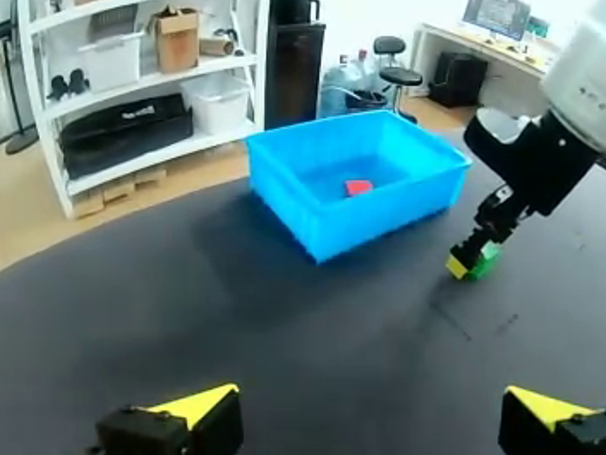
distance camera to the point at (x=500, y=385) ... 25 cm
distance camera to the point at (x=95, y=189) ... 163 cm
distance camera to the point at (x=500, y=150) ... 27 cm
distance camera to the point at (x=294, y=198) ... 35 cm
distance camera to the point at (x=454, y=72) ... 256 cm
distance camera to the point at (x=514, y=2) ... 214 cm
the point at (x=292, y=6) camera distance ... 182 cm
spatial distance the point at (x=454, y=72) to the point at (x=500, y=150) ... 279 cm
